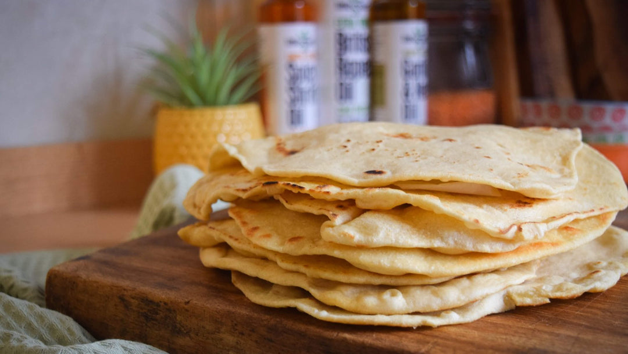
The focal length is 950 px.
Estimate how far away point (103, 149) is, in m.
0.75
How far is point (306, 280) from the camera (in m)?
0.46
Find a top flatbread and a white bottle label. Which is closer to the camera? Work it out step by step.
Top flatbread: at (418, 157), depth ≈ 48.1 cm
White bottle label: at (290, 76), depth ≈ 73.1 cm
Comparison: 48.1 < 73.1
Closer: top flatbread
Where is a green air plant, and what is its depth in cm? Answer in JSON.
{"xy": [204, 71], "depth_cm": 72.7}
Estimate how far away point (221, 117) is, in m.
0.72
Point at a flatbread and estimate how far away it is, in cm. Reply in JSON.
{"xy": [394, 257], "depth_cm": 44.8}
